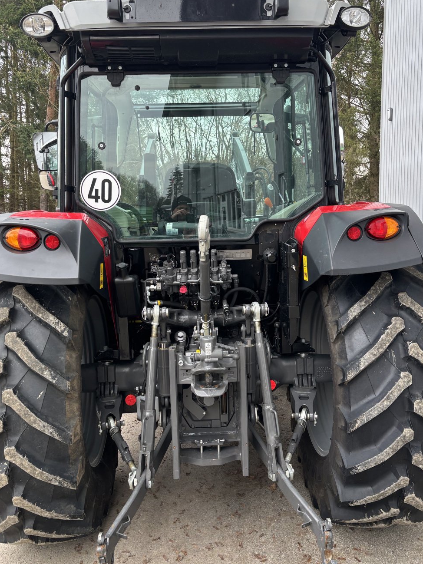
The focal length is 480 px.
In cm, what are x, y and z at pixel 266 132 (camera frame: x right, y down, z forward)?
(30, -83, 266)

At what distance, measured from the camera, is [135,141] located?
262 cm

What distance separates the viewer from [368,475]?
6.87ft

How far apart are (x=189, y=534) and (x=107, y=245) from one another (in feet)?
5.12

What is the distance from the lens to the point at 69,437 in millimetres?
2005

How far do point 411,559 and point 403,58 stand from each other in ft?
19.8

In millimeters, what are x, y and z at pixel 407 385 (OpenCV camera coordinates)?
(809, 426, 2005)

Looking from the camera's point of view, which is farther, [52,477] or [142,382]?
[142,382]

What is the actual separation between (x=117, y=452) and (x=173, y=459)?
0.90 meters

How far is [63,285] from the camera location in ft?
7.12

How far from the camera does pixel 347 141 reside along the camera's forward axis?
15.2 metres

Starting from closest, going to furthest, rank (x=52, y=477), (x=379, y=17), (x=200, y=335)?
(x=52, y=477)
(x=200, y=335)
(x=379, y=17)

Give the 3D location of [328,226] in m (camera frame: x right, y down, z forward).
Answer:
(0.53, -0.25, 2.19)

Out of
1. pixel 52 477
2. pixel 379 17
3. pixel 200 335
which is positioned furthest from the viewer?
pixel 379 17

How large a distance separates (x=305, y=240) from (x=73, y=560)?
1.92 meters

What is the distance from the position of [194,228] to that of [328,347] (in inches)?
39.3

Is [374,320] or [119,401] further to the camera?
[119,401]

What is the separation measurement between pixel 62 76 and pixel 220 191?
105cm

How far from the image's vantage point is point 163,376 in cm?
232

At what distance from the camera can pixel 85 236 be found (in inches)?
85.1

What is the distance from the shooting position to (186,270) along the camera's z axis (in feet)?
8.33

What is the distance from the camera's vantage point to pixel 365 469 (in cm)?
204

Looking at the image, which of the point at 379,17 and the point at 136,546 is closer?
the point at 136,546
